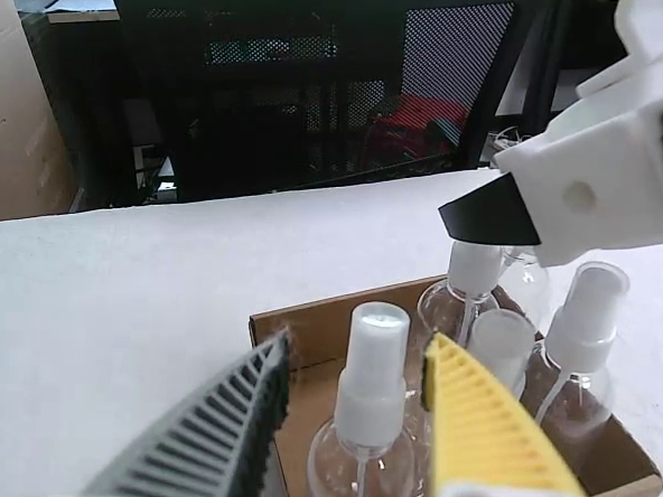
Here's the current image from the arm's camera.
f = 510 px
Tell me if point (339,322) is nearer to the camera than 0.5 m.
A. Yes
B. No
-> A
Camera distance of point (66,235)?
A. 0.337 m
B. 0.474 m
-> B
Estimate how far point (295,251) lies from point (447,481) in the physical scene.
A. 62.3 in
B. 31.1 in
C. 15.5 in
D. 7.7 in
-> C
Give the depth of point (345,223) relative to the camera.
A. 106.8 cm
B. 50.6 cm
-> B
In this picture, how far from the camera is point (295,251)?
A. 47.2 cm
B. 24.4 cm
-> A
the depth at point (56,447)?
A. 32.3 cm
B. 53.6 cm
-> A
